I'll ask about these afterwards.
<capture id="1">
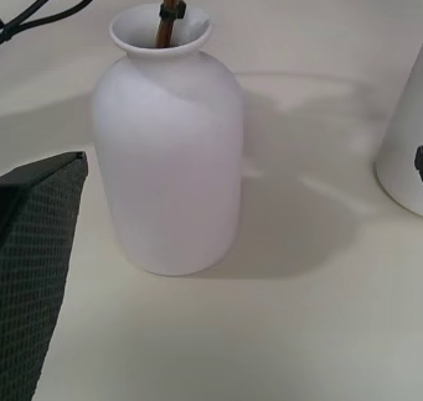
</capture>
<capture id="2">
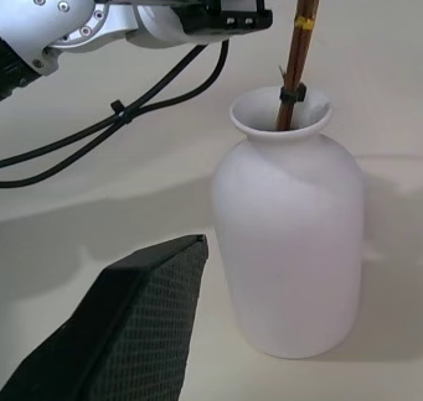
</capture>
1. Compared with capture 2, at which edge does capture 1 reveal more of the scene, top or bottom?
Bottom.
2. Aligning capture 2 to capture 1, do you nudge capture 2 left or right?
Left.
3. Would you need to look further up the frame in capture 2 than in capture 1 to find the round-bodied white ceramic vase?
No.
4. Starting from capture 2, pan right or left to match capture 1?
Right.
